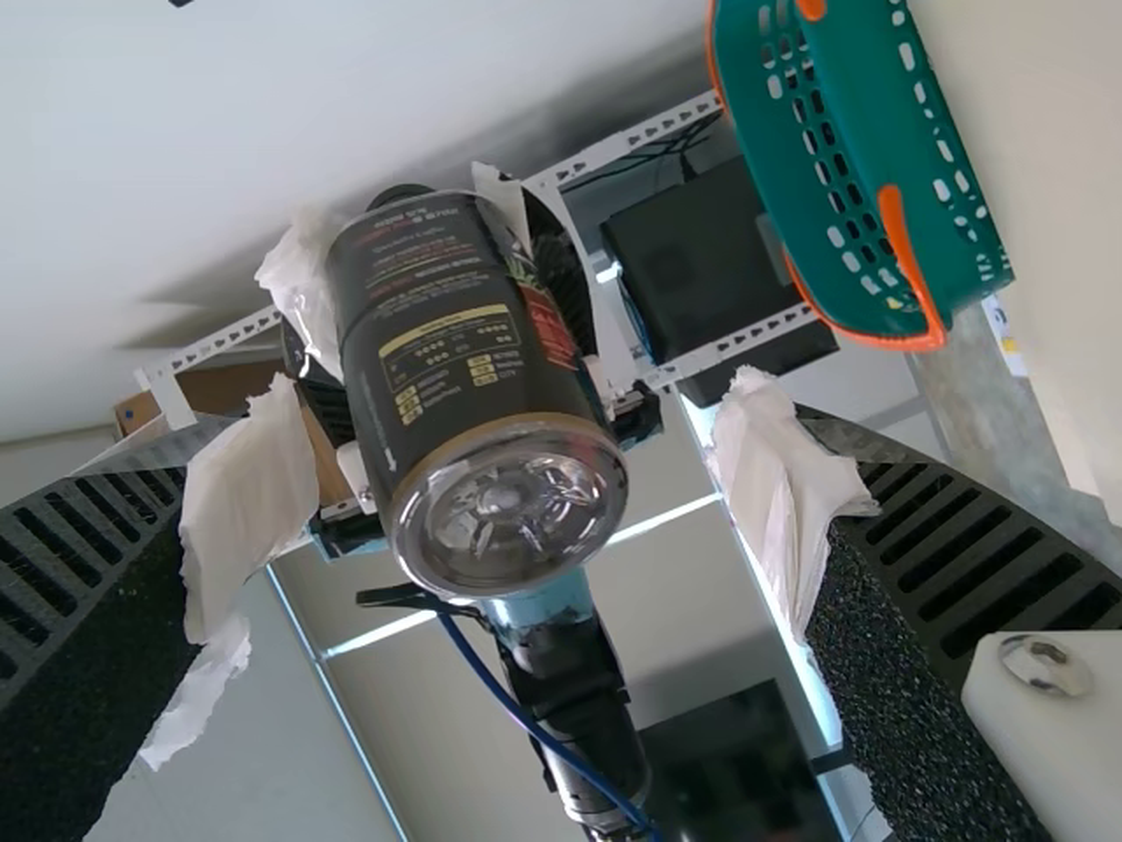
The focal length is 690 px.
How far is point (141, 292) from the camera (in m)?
1.15
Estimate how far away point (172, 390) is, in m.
1.22
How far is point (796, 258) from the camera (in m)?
0.72
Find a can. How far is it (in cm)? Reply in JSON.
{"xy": [493, 460], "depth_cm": 15.8}
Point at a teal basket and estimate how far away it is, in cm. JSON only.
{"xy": [828, 86], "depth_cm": 47.0}
